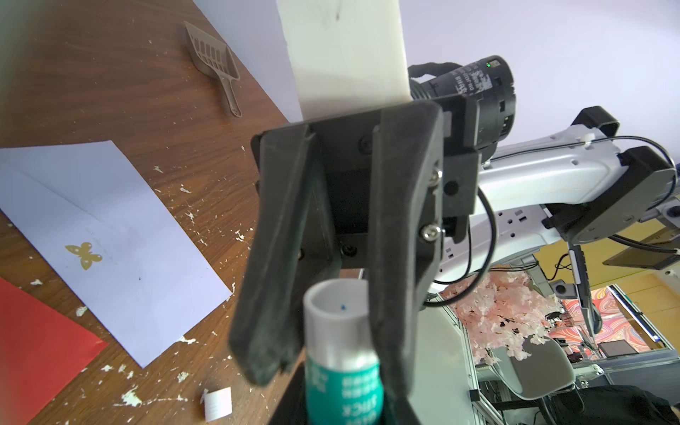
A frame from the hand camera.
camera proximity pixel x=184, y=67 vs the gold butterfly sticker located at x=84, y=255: gold butterfly sticker located at x=84, y=255
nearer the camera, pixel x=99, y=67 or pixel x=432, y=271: pixel x=432, y=271
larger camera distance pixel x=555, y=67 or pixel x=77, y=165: pixel x=555, y=67
